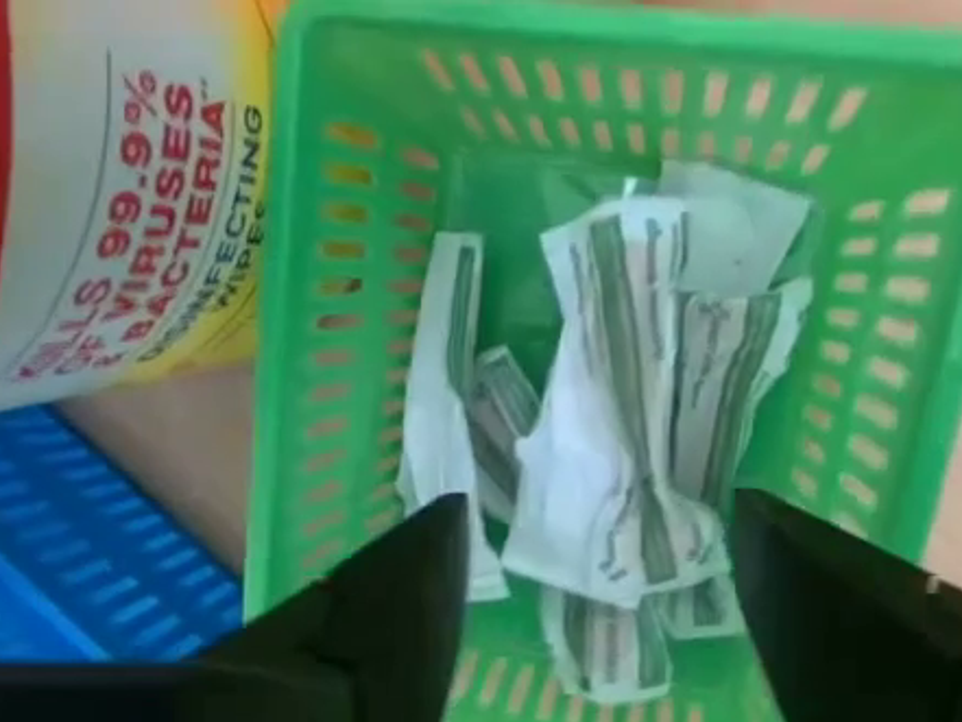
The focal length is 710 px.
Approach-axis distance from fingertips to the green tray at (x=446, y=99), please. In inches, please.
2.2
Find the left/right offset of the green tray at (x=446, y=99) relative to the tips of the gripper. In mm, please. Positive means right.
-27
